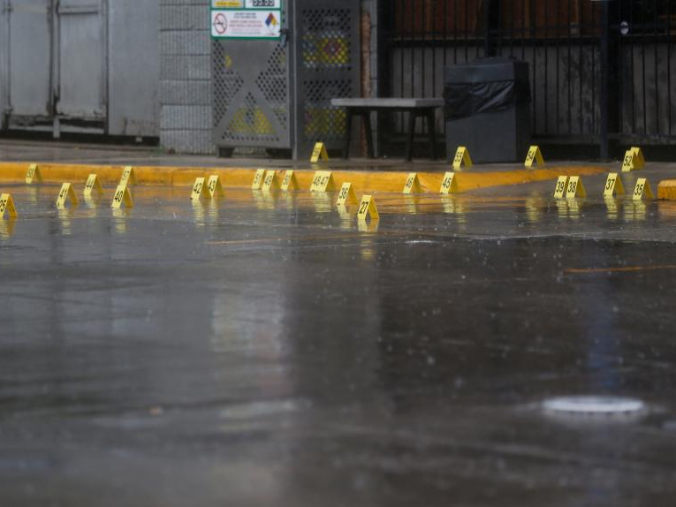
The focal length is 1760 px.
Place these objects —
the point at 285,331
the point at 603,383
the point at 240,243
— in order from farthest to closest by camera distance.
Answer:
1. the point at 240,243
2. the point at 285,331
3. the point at 603,383

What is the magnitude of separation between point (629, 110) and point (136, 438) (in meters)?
15.7

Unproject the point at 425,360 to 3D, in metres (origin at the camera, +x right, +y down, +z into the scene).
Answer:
(0.36, 0.45, 7.35)

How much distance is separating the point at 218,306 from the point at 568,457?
3.91 m

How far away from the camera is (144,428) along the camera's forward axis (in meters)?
5.93

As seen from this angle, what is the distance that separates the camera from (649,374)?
700 centimetres

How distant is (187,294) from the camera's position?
378 inches

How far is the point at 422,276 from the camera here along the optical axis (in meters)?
10.5

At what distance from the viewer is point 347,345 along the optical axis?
7.78 meters

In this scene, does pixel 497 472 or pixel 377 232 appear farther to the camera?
pixel 377 232

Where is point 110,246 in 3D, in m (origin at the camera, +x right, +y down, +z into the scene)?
(-1.61, -0.05, 12.47)

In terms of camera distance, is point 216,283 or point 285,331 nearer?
point 285,331

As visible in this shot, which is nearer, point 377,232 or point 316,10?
point 377,232

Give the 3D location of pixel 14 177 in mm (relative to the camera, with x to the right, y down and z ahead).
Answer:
(-4017, -949, 21899)

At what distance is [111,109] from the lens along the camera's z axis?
25841 mm

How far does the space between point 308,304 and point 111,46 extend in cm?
1714

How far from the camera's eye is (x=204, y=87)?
930 inches

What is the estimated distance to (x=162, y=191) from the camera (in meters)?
19.4

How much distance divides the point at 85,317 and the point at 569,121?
43.8 ft

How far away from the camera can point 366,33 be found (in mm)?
22581

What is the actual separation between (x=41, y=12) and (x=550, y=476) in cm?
2290

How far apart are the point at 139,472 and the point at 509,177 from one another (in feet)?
45.4

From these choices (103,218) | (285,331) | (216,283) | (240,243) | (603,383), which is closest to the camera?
(603,383)
